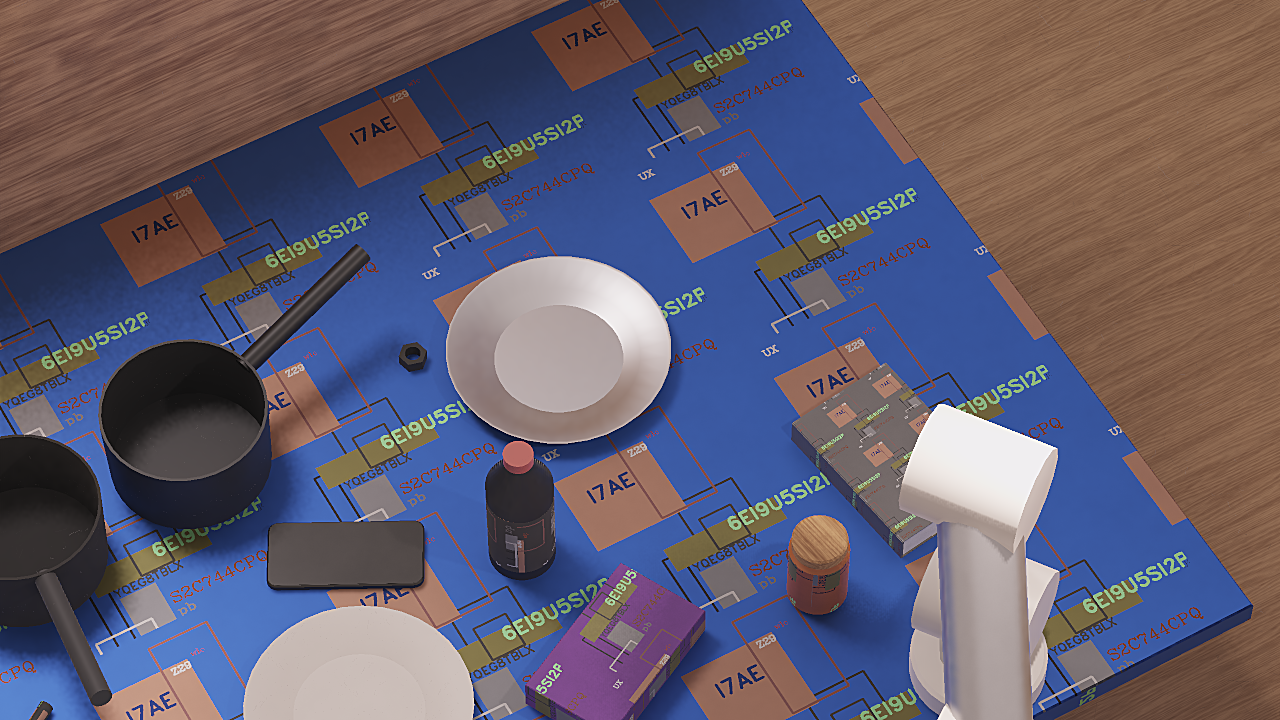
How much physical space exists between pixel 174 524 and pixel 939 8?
5.228 feet

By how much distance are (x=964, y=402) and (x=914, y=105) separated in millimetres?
1088

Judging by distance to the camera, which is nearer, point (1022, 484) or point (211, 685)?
point (1022, 484)

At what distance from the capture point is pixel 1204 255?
5587 millimetres

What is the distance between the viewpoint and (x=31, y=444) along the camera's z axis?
4.564 metres

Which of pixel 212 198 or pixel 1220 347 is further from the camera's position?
pixel 1220 347

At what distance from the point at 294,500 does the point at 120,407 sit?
0.662 ft

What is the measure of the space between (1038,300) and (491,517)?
1.246 metres

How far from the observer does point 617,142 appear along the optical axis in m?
4.873

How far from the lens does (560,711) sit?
4458 mm

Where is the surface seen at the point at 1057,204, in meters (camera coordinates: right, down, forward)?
(0.515, -0.192, 5.630)

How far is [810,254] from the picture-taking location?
15.721ft

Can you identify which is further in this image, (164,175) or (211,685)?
(164,175)

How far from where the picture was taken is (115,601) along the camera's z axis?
4.558 metres

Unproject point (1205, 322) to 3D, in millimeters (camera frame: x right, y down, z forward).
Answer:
(685, -45, 5532)

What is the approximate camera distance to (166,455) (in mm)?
4649

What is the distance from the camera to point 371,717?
176.35 inches
